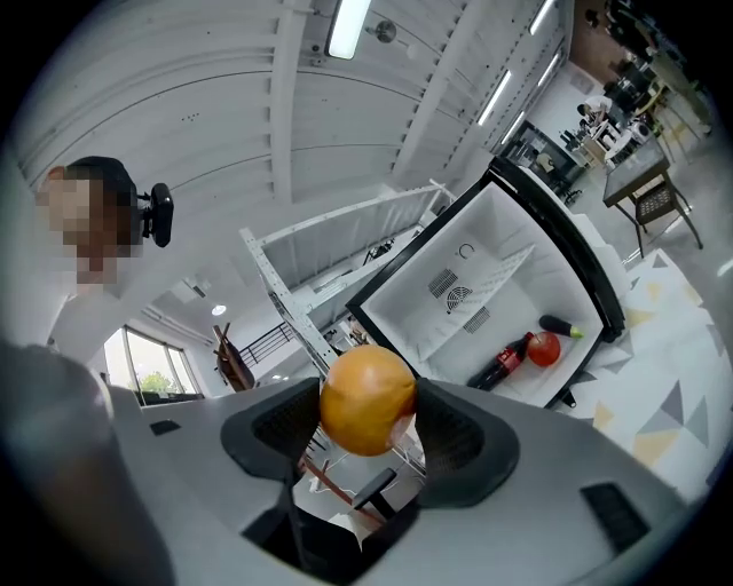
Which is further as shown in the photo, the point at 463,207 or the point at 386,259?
the point at 386,259

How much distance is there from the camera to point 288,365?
554.8 cm

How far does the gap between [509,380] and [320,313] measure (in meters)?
0.771

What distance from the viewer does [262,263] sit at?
70.7 centimetres

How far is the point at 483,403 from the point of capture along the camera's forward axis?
6.1 centimetres

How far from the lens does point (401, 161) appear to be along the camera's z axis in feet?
7.692

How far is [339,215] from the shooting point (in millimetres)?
1007

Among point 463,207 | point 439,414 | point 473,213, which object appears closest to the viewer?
point 439,414

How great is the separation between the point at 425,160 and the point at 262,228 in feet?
10.239

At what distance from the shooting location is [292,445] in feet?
0.234

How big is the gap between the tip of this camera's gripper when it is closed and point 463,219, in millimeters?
358

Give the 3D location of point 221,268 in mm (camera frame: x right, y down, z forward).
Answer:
(-3458, -567, 3386)

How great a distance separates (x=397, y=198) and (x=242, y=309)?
6.181m

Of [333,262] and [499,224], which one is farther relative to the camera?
[333,262]

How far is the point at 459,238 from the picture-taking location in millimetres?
479

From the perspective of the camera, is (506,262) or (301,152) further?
(301,152)

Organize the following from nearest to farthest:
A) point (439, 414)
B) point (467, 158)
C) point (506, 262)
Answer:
1. point (439, 414)
2. point (506, 262)
3. point (467, 158)

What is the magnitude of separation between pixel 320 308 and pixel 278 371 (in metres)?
6.189

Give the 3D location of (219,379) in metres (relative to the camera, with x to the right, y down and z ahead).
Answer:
(-5.432, 3.209, 4.808)

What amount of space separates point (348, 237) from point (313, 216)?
859 millimetres

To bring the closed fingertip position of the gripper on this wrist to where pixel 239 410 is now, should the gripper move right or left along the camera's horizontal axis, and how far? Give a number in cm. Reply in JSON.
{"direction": "left", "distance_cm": 4.6}

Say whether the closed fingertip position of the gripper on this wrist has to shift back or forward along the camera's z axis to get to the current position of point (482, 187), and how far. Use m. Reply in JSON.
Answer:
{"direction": "forward", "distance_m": 0.179}

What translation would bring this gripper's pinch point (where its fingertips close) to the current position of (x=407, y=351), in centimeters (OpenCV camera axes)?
(8.0, 5.6, 19.6)

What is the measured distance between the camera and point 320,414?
0.100 m

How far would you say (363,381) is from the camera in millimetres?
95

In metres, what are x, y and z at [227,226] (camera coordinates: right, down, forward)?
(-1.366, -0.647, 1.361)

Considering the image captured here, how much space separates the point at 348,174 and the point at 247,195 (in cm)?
129.7
